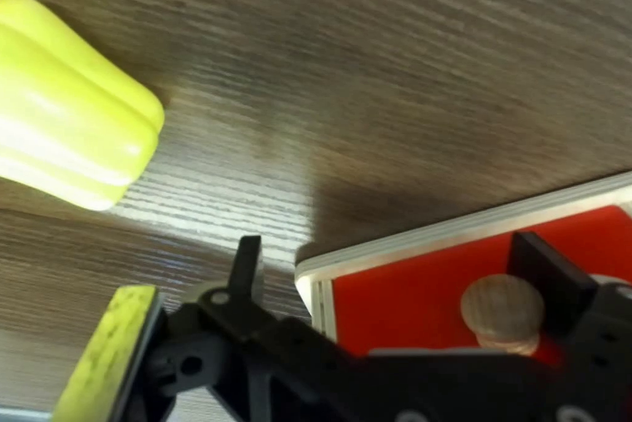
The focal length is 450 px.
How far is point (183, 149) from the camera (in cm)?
17.3
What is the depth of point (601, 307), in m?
0.108
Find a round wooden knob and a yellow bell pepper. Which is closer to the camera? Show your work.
Round wooden knob: pixel (500, 306), depth ≈ 14.6 cm
Yellow bell pepper: pixel (40, 102), depth ≈ 12.0 cm
Compare the depths: 12.0 < 14.6
Answer: yellow bell pepper
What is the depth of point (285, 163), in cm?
17.7
